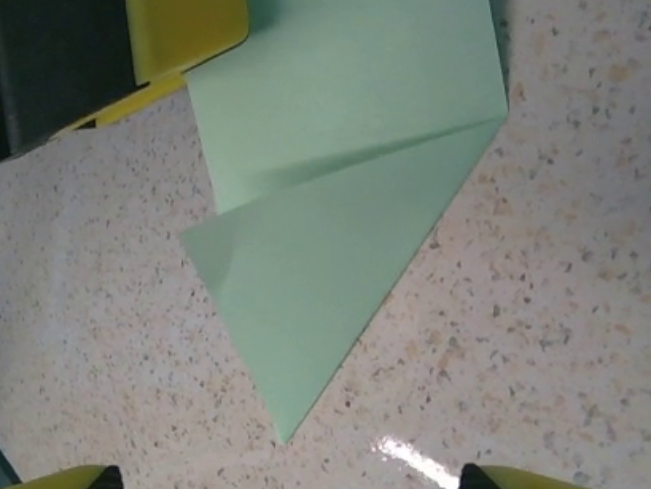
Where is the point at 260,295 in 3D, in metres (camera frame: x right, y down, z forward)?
(-0.023, 0.018, 0.220)

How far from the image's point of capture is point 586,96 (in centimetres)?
15.4

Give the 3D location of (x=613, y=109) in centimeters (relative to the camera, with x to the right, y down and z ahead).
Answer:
(6.7, -3.1, 15.0)

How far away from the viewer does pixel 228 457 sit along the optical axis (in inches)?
9.50

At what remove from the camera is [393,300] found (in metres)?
0.190

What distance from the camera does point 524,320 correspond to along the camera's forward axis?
0.162m

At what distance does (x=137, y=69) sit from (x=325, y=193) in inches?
2.88

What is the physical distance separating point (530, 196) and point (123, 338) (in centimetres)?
21.5

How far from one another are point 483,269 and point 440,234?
0.66 inches

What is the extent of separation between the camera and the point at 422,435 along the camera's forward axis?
0.180 m

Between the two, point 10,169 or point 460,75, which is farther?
point 10,169

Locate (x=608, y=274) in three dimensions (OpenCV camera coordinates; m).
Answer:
(0.065, 0.007, 0.148)

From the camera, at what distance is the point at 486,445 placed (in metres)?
0.167

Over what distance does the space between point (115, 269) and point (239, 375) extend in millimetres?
110

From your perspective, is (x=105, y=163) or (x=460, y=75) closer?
(x=460, y=75)

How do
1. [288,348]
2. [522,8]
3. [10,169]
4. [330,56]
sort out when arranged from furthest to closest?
[10,169], [288,348], [330,56], [522,8]

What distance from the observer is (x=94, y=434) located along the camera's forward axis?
320 mm

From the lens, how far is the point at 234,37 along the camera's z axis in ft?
0.558

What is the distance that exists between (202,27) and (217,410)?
0.495 feet

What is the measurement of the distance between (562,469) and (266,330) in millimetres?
107

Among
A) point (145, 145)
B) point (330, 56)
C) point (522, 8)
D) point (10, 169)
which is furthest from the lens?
point (10, 169)

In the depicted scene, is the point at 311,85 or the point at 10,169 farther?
the point at 10,169

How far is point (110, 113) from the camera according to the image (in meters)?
0.212
